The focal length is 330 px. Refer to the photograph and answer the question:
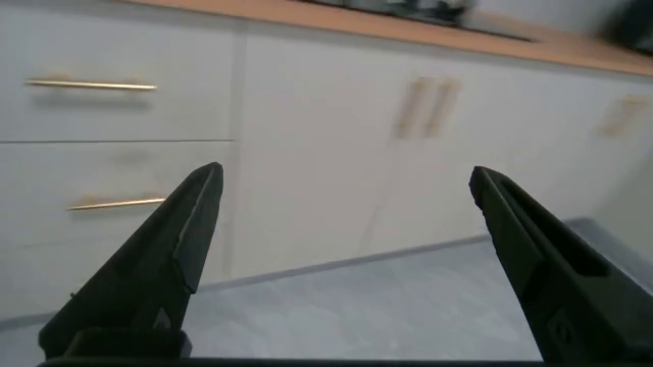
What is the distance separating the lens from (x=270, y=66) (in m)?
0.584

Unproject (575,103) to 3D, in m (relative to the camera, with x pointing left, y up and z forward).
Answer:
(-0.773, 0.246, 1.019)

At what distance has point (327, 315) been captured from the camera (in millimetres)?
1003

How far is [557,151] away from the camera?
3.858 feet

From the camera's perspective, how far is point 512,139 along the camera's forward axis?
40.32 inches

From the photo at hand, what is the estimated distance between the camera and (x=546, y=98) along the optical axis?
3.110 ft

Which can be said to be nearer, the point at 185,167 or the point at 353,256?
the point at 185,167

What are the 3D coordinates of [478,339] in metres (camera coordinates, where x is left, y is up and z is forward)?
(-0.492, -0.506, 1.067)

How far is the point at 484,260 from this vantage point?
1.327 metres

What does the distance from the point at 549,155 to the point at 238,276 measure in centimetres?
113.0

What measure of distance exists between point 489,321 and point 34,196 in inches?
50.39

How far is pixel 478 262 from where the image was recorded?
131.4 centimetres

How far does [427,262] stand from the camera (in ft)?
4.102

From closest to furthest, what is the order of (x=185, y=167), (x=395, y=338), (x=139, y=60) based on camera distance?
(x=139, y=60) → (x=185, y=167) → (x=395, y=338)

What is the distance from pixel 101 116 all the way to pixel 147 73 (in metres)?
0.105

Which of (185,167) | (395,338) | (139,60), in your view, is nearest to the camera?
(139,60)

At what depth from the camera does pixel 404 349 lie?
3.224 feet

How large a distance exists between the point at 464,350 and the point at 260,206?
0.780m

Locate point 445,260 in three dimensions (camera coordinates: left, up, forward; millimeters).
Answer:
(-461, -298, 1277)

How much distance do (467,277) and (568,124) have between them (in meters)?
0.629

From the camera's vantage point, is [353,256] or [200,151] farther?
[353,256]

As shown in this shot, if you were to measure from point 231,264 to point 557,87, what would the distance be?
40.92 inches

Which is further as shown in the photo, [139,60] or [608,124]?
[608,124]
